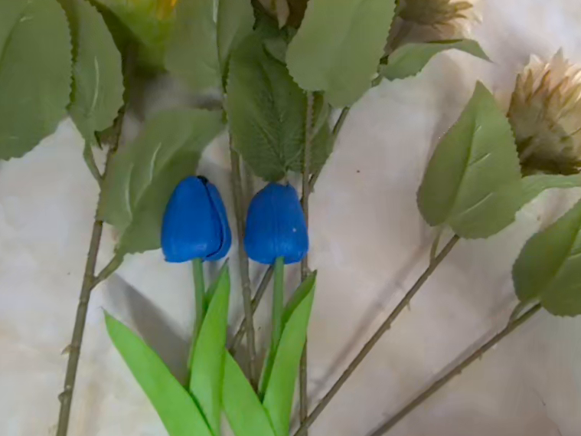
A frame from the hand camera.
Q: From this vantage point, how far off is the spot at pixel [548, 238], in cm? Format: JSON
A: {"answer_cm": 34.0}
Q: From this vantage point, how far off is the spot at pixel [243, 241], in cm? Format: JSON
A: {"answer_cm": 29.4}
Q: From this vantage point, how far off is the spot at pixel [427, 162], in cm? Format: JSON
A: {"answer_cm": 35.6}
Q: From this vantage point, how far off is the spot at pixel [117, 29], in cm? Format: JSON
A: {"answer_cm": 28.0}
